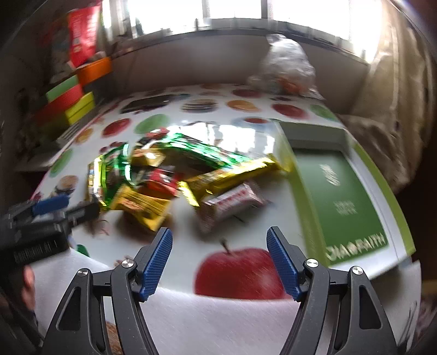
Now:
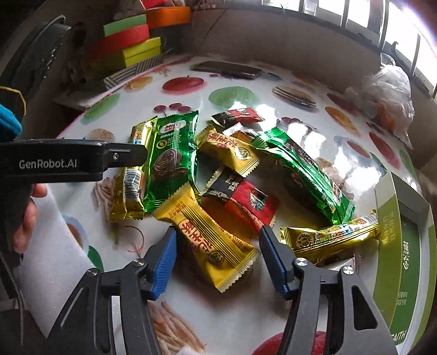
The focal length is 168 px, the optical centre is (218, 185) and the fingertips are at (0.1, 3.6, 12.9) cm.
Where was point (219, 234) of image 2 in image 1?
[145, 199]
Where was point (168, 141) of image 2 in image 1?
[111, 165]
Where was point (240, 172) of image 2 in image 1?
[153, 165]
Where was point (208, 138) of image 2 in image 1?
[133, 155]
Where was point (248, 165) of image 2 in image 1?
[158, 160]
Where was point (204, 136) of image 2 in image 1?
[132, 155]
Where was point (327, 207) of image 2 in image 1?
[214, 163]
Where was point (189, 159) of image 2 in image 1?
[124, 170]
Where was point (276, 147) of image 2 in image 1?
[173, 143]
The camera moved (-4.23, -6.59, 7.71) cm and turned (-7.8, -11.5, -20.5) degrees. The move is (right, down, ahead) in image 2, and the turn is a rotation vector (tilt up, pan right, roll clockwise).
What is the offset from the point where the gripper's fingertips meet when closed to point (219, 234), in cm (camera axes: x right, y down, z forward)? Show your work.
Same point in image 1: (145, 199)
Lens distortion: small
With the camera's turn undone = (145, 199) rotated by (7.8, 11.5, 20.5) degrees = (185, 157)
Shift in y = 157 − 234 = -77 px
Pixels from centre = 157 − 185 = -28 px
Depth = (focal length × move down − pixels from centre × move ahead) / shift = (168 × (-6.59) − (-28) × 7.71) / (-77) = (-1107.12 − (-215.88)) / (-77) = -891.24 / (-77) = 11.6 cm
Right of the camera = (x − centre x) × depth / focal length = (219 − 218) × 11.6 / 168 = 0.1 cm
Down from the camera = (y − centre y) × depth / focal length = (234 − 185) × 11.6 / 168 = 3.4 cm
Offset = (right, down, depth) − fingertips = (0.1, 3.4, 11.6) − (0.1, 3.6, 12.9) = (0.0, -0.2, -1.3) cm
Between the fingers? yes
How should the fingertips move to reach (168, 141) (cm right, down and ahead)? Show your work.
Same point in image 1: (111, 165)
Lens distortion: too large to triangulate
Depth by eye ≈ 16.6 cm
Right of the camera ≈ -5.2 cm
Down from the camera ≈ -4.7 cm
Offset = (right, down, depth) − fingertips = (-5.2, -4.7, 16.6) − (0.1, 3.6, 12.9) = (-5.3, -8.3, 3.7) cm
Between the fingers? no
